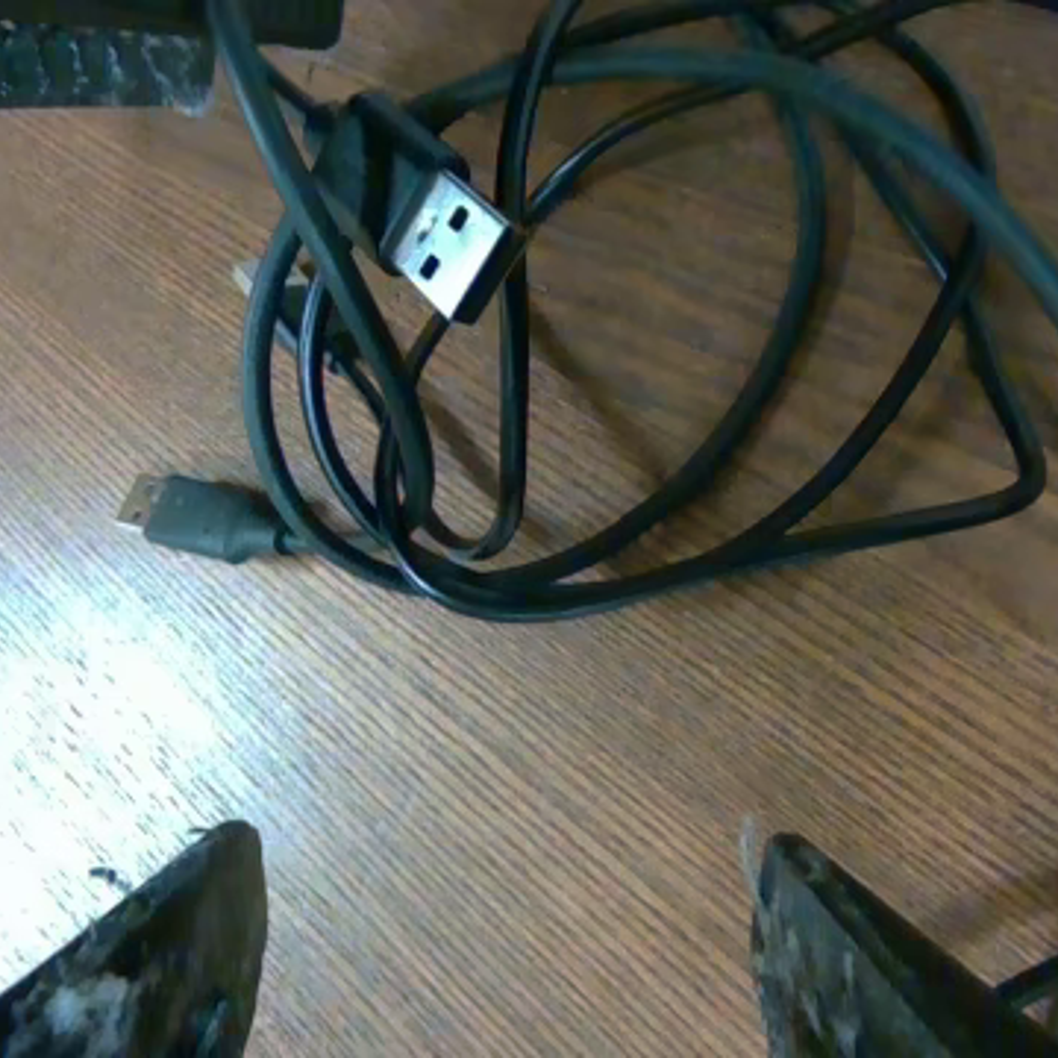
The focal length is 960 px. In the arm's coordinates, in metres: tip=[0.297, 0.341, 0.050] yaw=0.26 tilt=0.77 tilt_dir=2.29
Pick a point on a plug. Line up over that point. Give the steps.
Plug: pixel (195, 515)
Spot straight below the gripper: (669, 837)
Error right in the image ≈ -0.096 m
Error up in the image ≈ 0.060 m
Image right, in the arm's axes = (cos(yaw), sin(yaw)) = (cos(0.26), sin(0.26)) = (0.966, 0.257)
Image up, in the arm's axes = (-sin(yaw), cos(yaw)) = (-0.257, 0.966)
Move = error right × image right + error up × image up = -0.096 × (0.966, 0.257) + 0.060 × (-0.257, 0.966) = (-0.108, 0.033) m
Goal = tip + move = (0.297, 0.341) + (-0.108, 0.033) = (0.189, 0.374) m
Distance to move = √((-0.108)² + 0.033²) = 0.113 m
Lined up before moving (within 0.02 m)? 0.113 ≥ 0.02, so no
